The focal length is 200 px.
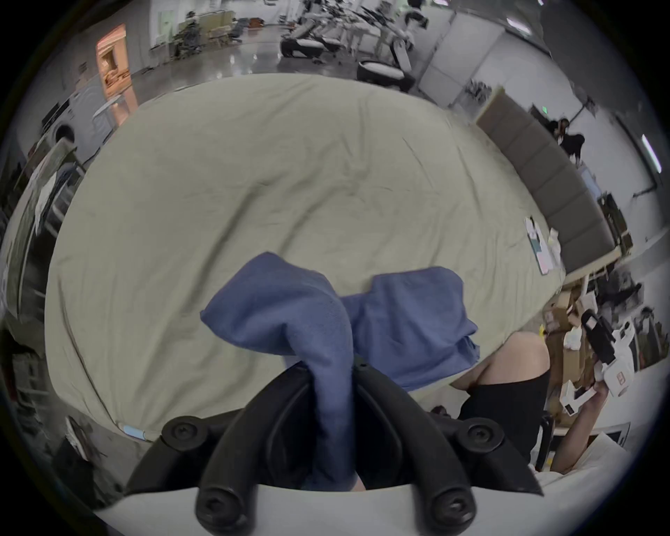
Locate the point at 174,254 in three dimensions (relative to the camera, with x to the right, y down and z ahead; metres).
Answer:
(-0.252, -0.023, 0.243)

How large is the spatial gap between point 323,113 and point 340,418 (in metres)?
0.649

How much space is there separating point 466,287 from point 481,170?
56.4 centimetres

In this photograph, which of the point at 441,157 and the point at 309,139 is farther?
the point at 441,157

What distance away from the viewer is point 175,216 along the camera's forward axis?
10.39 inches

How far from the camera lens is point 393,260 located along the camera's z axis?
31.9cm

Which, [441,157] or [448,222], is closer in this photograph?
[448,222]

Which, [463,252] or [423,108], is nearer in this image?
[463,252]

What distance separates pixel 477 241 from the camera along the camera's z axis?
39.3 centimetres

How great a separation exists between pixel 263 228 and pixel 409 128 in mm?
600

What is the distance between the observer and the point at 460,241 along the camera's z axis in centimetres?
37.7

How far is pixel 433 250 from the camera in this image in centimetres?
34.7

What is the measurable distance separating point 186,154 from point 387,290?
50.6 centimetres

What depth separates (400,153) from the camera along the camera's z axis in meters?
0.449

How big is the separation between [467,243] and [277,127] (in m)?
0.525

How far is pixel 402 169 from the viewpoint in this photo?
42.1 cm

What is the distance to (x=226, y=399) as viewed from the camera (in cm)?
19.8

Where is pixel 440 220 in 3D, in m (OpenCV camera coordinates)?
(0.228, -0.106, 0.383)

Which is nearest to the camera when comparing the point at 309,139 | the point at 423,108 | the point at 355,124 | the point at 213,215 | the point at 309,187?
the point at 213,215

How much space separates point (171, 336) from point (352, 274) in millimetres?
285

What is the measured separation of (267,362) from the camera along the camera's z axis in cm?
22.8

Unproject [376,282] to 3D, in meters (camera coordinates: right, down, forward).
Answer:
(0.060, 0.020, 0.287)

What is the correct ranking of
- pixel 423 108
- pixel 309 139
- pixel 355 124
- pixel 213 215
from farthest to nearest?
pixel 423 108
pixel 355 124
pixel 309 139
pixel 213 215
